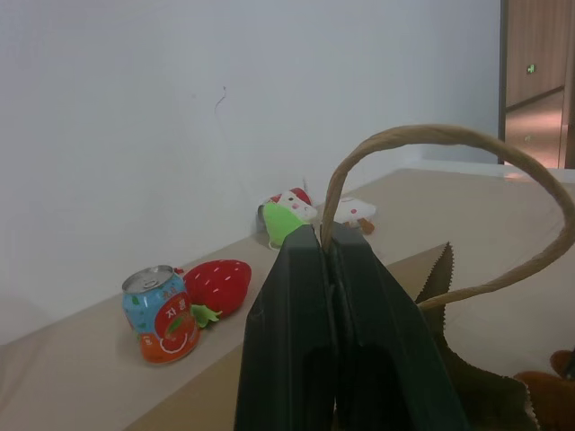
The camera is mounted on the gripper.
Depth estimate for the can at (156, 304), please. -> I'd estimate 35.4 cm.
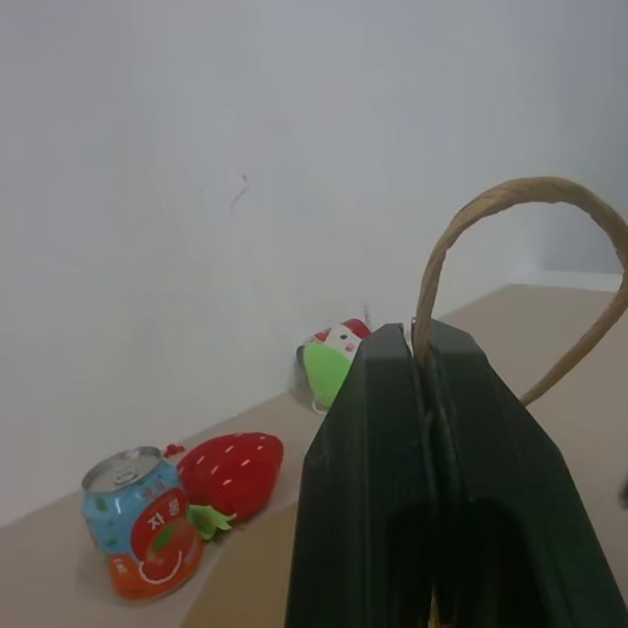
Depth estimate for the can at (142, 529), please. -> I'd estimate 34.3 cm.
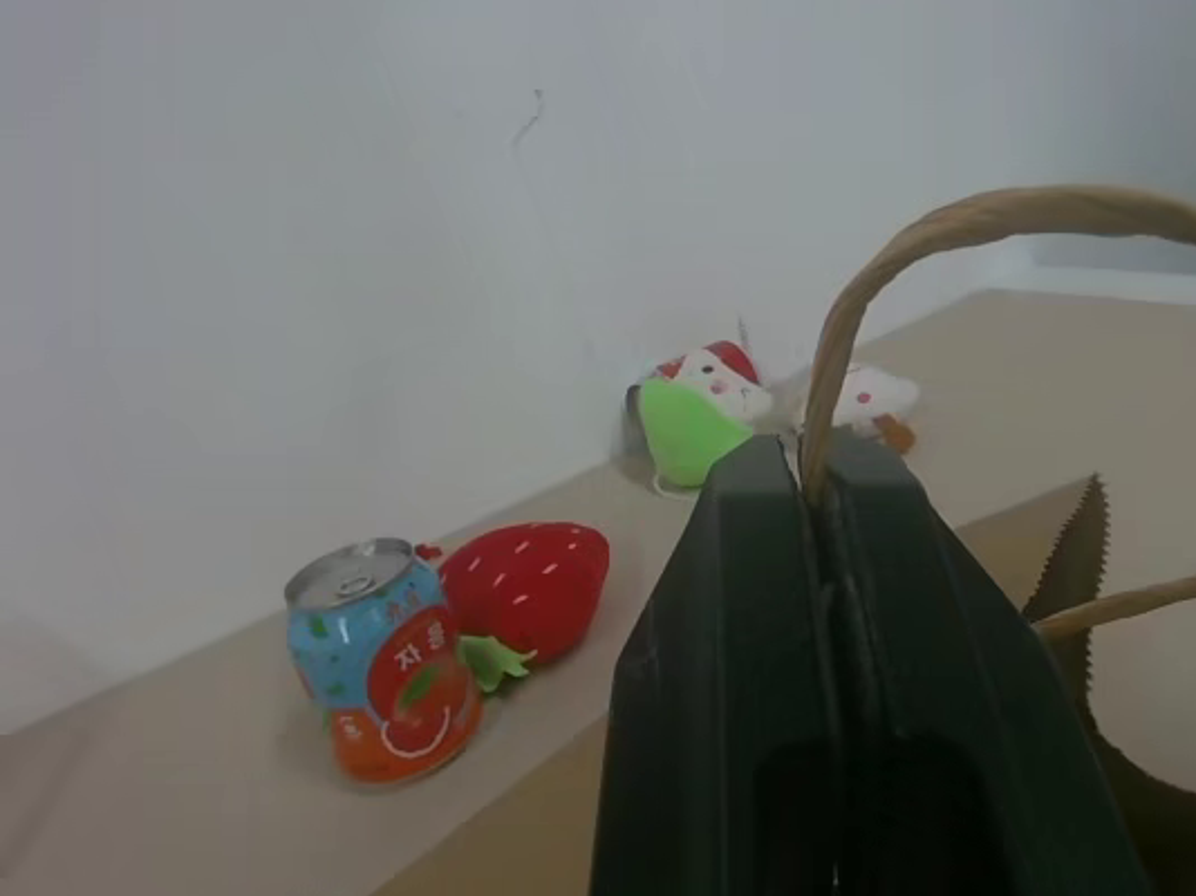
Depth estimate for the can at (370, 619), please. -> I'd estimate 35.6 cm.
